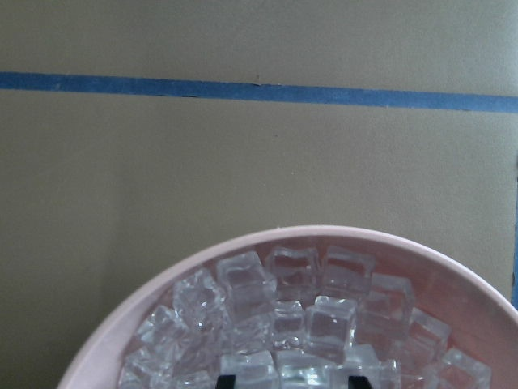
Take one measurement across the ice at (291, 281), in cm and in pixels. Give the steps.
Actual size ≈ 2.4 cm
Opposite edges: (291, 249), (291, 300)
Apparent size = 300 - 249 = 51 px
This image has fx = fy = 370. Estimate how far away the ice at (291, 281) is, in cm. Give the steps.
Depth = focal length × actual size / apparent size = 370 × 2.4 / 51 = 17.4 cm
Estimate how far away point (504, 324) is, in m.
0.145
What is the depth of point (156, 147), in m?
0.225
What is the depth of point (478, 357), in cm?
17.3
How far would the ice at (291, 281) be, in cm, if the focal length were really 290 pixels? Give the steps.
Depth = focal length × actual size / apparent size = 290 × 2.4 / 51 = 13.6 cm
